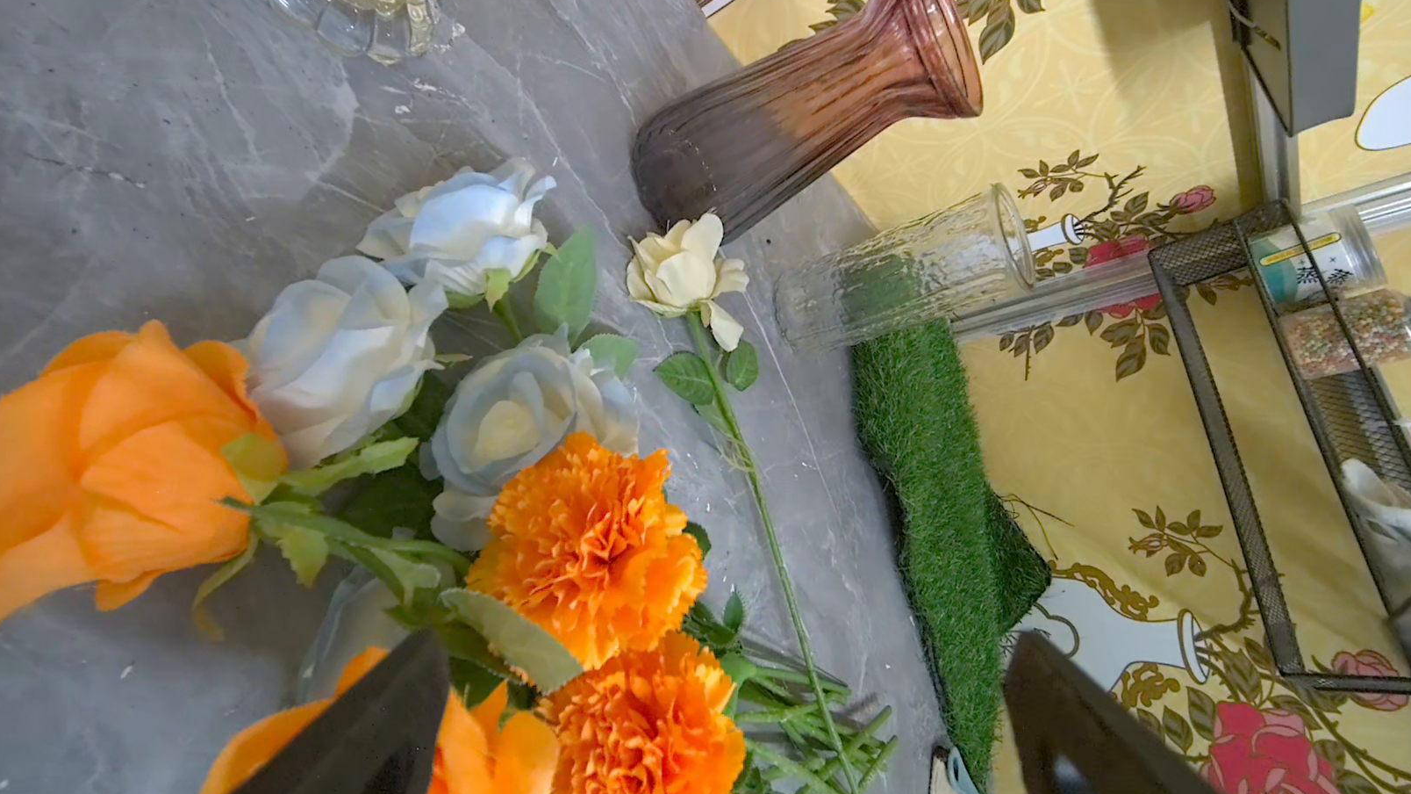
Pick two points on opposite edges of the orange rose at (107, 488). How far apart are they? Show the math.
Actual size: about 6.4 cm
Opposite edges: (74, 344), (132, 598)
Apparent size = sqrt((132 - 74)^2 + (598 - 344)^2) = 261 px
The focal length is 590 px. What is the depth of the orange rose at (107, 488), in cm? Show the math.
Depth = focal length * actual size / apparent size = 590 * 6.4 / 261 = 14.5 cm
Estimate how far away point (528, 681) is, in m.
0.18
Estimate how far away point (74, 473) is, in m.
0.14
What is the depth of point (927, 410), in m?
0.63
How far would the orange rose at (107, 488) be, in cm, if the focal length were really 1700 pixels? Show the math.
Depth = focal length * actual size / apparent size = 1700 * 6.4 / 261 = 41.7 cm
